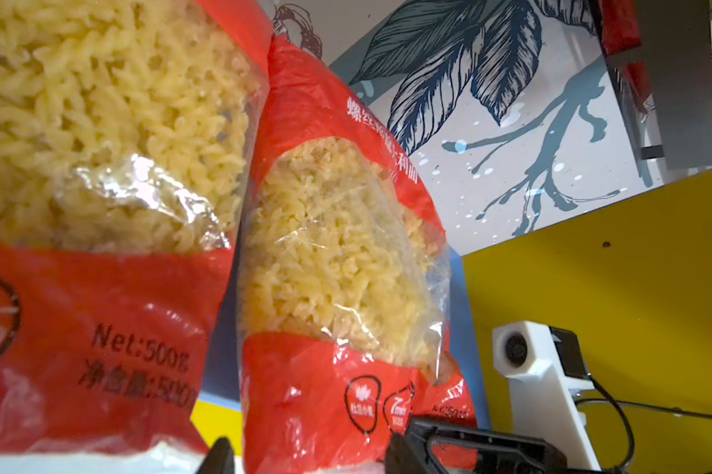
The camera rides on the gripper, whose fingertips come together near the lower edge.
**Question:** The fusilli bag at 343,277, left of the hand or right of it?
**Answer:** Right

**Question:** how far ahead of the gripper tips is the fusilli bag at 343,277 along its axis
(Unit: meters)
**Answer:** Approximately 0.077 m

